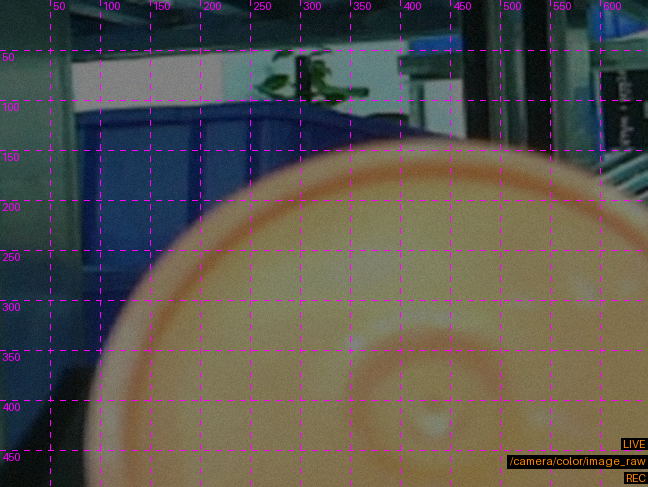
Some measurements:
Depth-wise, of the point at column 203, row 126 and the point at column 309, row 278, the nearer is the point at column 309, row 278.
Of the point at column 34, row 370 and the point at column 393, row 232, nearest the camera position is the point at column 393, row 232.
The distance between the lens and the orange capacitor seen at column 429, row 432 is 8.4 centimetres.
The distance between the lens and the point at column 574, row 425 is 8.3 centimetres.
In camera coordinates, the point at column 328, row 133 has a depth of 101.2 centimetres.
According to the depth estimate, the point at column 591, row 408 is 8.4 centimetres from the camera.
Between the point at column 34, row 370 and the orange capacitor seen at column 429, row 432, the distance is 54.5 centimetres.
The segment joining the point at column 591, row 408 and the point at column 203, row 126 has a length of 94.0 centimetres.
